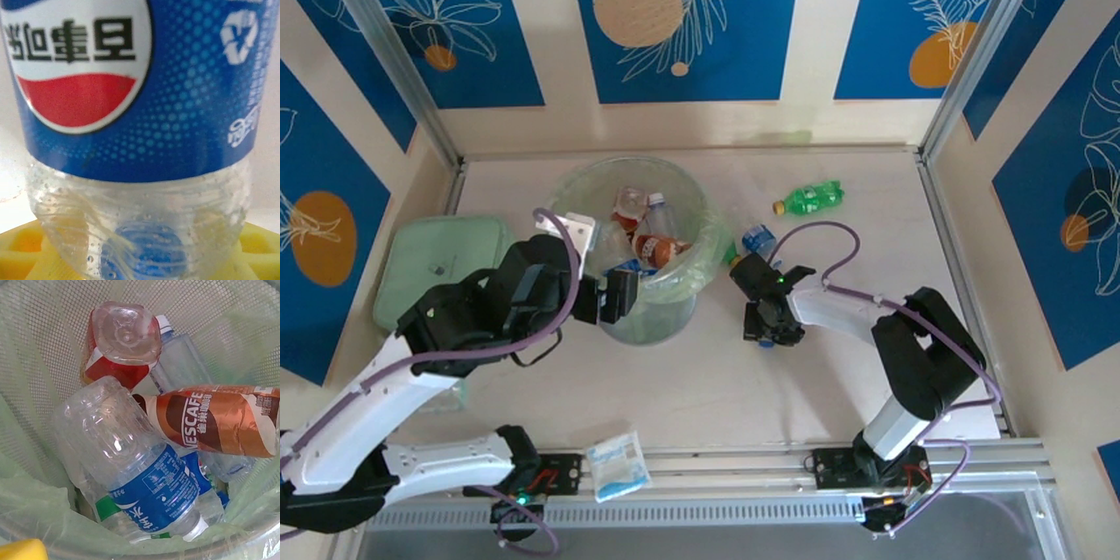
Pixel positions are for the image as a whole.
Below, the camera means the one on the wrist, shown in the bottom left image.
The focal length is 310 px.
The brown Nescafe bottle at (216, 420) sits 15cm from the gripper's fingertips.
